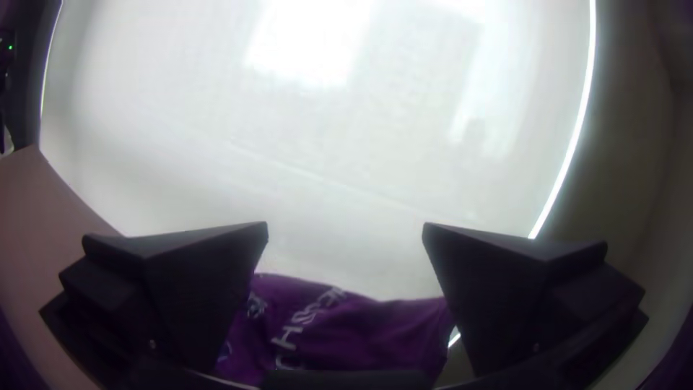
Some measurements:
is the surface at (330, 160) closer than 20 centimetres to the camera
No
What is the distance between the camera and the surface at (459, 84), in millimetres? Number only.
378
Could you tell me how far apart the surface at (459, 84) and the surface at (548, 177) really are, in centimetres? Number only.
30.5
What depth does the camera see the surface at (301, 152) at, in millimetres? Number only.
413
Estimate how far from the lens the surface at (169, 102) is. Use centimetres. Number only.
38.9
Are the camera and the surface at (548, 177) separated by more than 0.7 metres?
No
